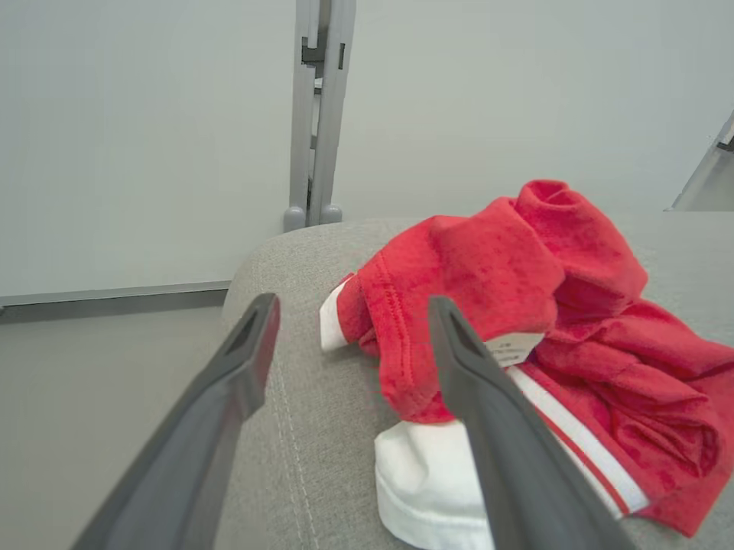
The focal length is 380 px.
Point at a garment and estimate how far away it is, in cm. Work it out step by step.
Location: (636, 388)
Opposite edges: (406, 231), (712, 503)
Apparent size = sqrt((712 - 406)**2 + (503 - 231)**2) = 409 px
True size ~ 20.1 cm
Distance from the camera = focal length * true size / apparent size = 380 * 20.1 / 409 = 18.7 cm
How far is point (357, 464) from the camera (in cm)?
20.8
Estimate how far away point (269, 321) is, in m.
0.10
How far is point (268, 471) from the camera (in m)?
0.23
